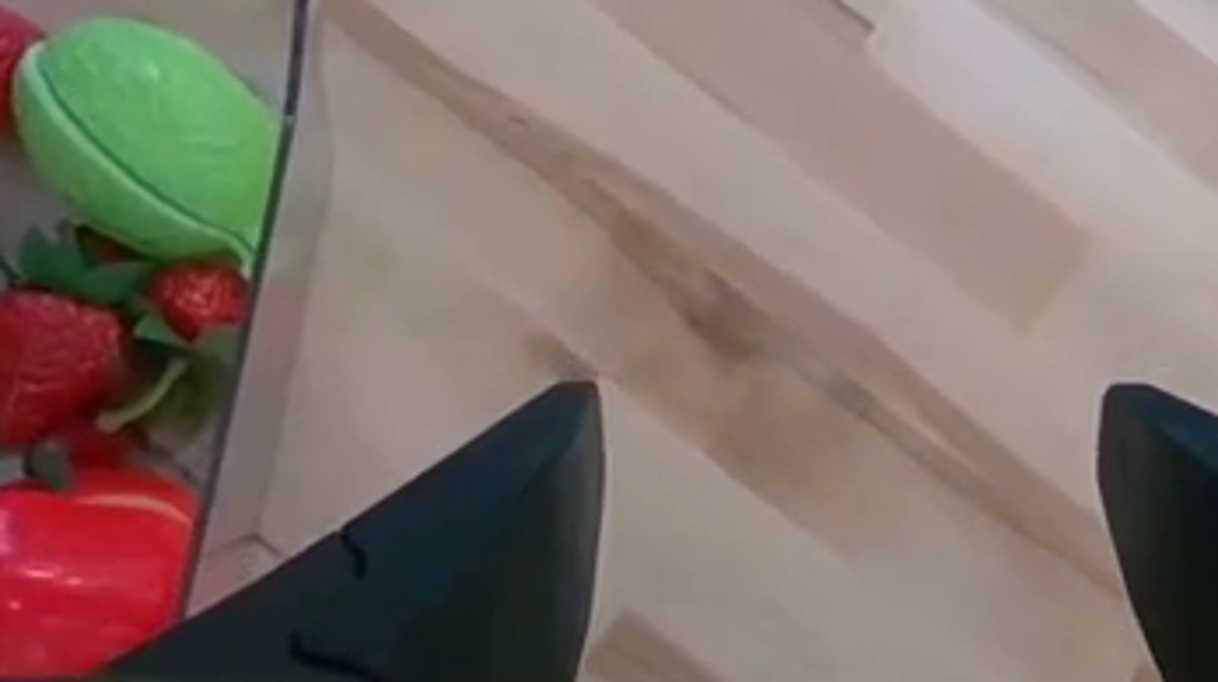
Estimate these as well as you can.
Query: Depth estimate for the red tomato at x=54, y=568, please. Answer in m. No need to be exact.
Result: About 0.23m
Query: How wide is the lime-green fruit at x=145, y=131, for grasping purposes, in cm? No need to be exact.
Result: About 6cm
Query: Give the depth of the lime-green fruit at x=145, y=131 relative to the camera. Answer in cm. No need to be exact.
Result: About 27cm
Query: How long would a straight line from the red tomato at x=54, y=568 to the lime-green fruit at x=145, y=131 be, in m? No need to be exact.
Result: About 0.10m
